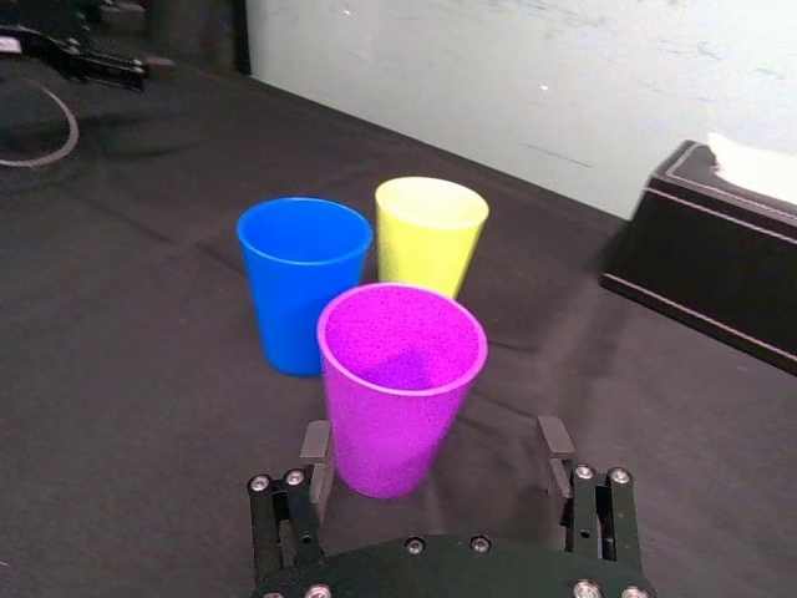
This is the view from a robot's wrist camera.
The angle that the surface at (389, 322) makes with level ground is 84 deg.
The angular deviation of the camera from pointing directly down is 53 deg.
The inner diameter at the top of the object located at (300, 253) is 61 millimeters.
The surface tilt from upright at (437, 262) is 6 deg.
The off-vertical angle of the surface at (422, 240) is 5 deg.
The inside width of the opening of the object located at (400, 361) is 62 millimeters.
